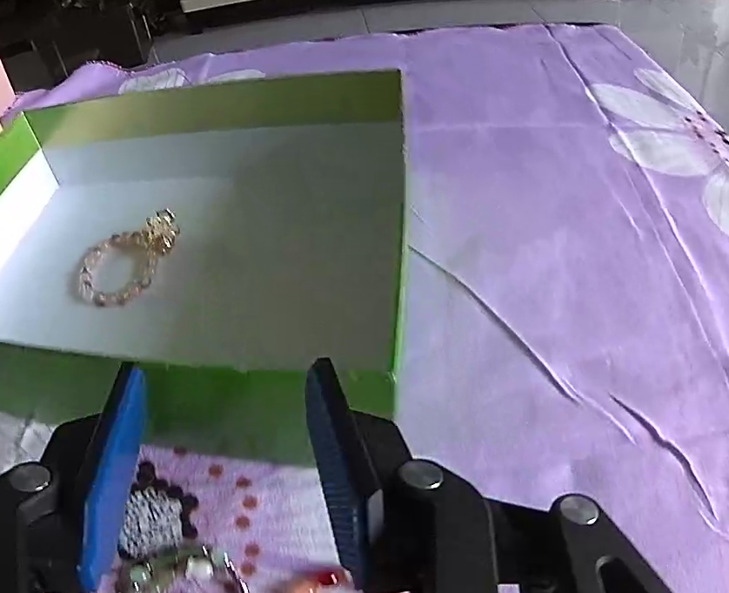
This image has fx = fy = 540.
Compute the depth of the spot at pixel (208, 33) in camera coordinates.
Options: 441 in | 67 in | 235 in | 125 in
67 in
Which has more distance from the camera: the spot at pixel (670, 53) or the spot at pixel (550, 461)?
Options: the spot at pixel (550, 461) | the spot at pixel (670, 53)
the spot at pixel (670, 53)
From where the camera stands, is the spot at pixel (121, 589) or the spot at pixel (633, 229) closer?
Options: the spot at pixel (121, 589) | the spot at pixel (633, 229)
the spot at pixel (121, 589)
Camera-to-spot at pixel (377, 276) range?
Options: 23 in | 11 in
11 in
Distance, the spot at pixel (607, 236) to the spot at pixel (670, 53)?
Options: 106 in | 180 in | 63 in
63 in
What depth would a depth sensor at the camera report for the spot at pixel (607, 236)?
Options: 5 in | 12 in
12 in
